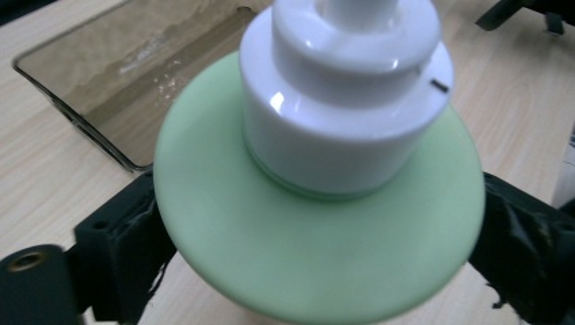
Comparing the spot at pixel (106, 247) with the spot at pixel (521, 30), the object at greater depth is the spot at pixel (521, 30).
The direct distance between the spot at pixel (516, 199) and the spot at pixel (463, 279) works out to 7.9 in.
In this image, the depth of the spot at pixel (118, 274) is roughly 2.5 in.
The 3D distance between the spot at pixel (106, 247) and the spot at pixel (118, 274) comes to 0.3 in.
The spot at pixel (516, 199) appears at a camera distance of 2.8 in.
